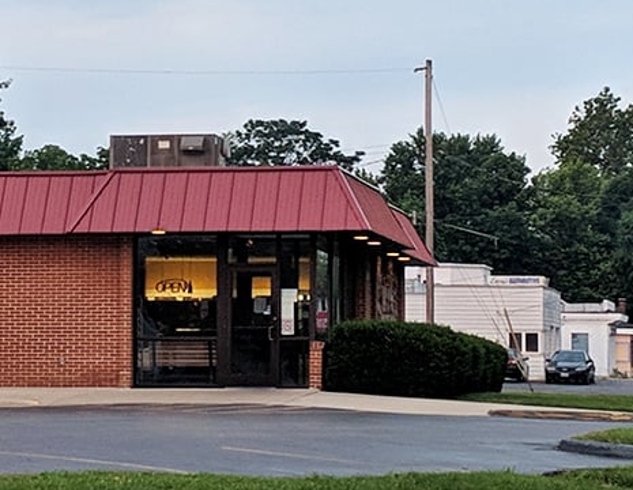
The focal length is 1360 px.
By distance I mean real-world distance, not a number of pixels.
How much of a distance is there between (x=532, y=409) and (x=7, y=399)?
9.25 meters

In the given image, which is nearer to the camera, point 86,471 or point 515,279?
point 86,471

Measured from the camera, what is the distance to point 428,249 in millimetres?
36626

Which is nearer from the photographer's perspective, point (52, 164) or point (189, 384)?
point (189, 384)

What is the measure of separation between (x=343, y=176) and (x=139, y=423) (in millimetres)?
8863

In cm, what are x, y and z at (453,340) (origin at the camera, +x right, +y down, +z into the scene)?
(269, 188, 2657)

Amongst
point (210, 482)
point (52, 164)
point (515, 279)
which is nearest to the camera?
point (210, 482)

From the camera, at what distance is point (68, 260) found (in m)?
26.6

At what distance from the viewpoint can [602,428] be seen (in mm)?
20309

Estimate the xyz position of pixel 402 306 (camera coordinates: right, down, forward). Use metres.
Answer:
(2.28, 1.65, 36.15)

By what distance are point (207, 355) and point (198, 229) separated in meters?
2.55

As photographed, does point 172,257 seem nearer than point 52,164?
Yes

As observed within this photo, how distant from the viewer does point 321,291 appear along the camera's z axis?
26.9 m

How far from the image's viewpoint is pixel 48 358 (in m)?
26.6

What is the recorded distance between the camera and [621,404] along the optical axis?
2619cm

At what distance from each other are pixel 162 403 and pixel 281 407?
227cm

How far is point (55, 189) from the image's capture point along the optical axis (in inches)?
1048

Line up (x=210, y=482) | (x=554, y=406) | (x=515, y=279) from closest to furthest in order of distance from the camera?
(x=210, y=482) → (x=554, y=406) → (x=515, y=279)

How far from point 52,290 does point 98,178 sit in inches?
93.0

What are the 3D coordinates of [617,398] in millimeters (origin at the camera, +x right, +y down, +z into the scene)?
(6354, 3234, 28639)

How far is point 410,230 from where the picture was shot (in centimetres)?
3317

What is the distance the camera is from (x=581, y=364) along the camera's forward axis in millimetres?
51583

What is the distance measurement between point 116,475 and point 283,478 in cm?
155
